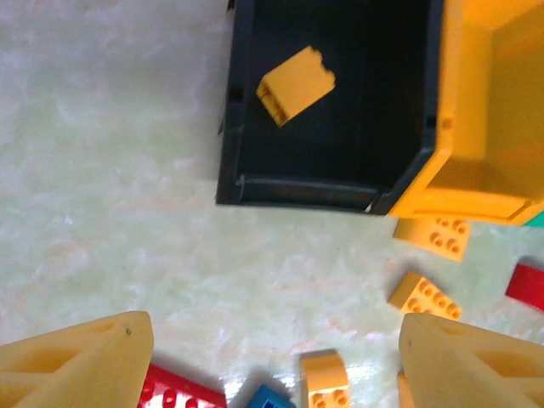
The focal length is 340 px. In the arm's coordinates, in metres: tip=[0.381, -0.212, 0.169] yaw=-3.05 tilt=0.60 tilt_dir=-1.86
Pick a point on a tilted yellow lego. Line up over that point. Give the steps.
Tilted yellow lego: pixel (295, 84)
Going straight down, the gripper lands at: (225, 251)
Gap right in the picture ≈ 0.038 m
Gap up in the picture ≈ 0.112 m
Picture right, in the arm's axes = (cos(yaw), sin(yaw)) = (cos(-3.05), sin(-3.05)) = (-0.996, -0.091)
Picture up, in the arm's axes = (-sin(yaw), cos(yaw)) = (0.091, -0.996)
Move = gap right × picture right + gap up × picture up = 0.038 × (-0.996, -0.091) + 0.112 × (0.091, -0.996) = (-0.028, -0.115) m
Target = tip + move = (0.381, -0.212) + (-0.028, -0.115) = (0.353, -0.327) m
Distance to move = √((-0.028)² + (-0.115)²) = 0.118 m
Already lined up (within 0.02 m)? 0.118 ≥ 0.02, so no
